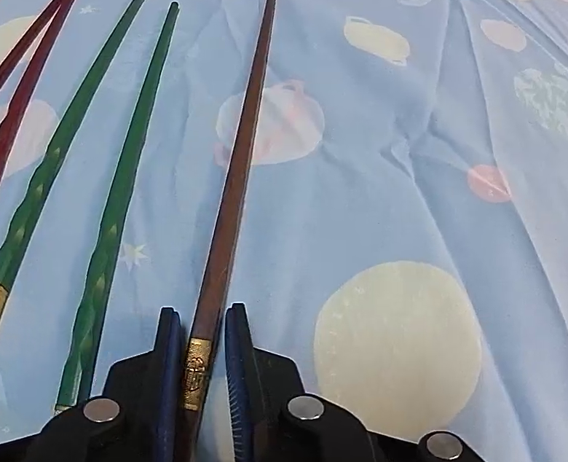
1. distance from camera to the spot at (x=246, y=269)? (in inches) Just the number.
5.4
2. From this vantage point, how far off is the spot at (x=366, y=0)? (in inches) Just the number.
9.1
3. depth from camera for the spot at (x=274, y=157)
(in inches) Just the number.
6.4
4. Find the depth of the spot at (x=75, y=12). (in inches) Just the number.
8.5
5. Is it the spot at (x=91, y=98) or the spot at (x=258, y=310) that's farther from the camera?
spot at (x=91, y=98)
